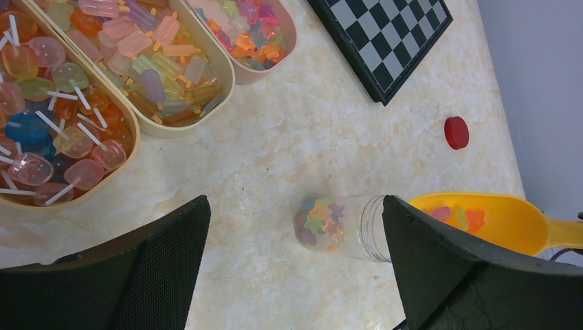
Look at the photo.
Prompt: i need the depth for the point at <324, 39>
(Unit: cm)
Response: Approx. 41.8 cm

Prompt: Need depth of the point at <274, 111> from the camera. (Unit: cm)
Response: Approx. 35.7 cm

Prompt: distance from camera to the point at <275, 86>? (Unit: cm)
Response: Approx. 36.2 cm

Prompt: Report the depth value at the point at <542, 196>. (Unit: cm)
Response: Approx. 74.5 cm

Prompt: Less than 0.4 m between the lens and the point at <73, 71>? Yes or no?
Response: Yes

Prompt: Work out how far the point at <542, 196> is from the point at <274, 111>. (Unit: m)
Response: Approx. 0.770 m

